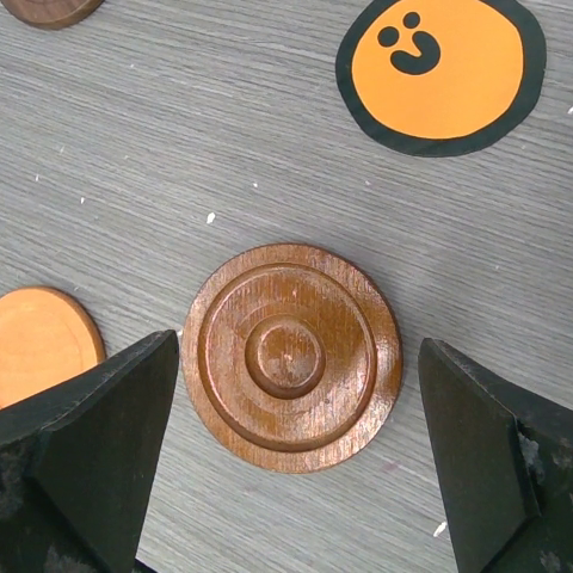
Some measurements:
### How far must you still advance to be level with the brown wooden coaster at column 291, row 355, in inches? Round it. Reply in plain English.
Looking down the gripper's axis, the fingertips are behind the brown wooden coaster at column 291, row 355 by 2 inches.

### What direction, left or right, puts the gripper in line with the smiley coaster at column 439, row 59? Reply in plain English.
Relative to the gripper, the smiley coaster at column 439, row 59 is on the right.

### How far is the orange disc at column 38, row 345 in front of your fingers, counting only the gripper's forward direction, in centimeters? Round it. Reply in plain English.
The remaining forward travel before the fingers are even with the orange disc at column 38, row 345 is 8 centimeters.

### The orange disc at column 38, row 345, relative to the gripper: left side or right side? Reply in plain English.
For alignment with the orange disc at column 38, row 345, the direction of travel is left.

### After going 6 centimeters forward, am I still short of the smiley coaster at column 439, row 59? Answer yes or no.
yes

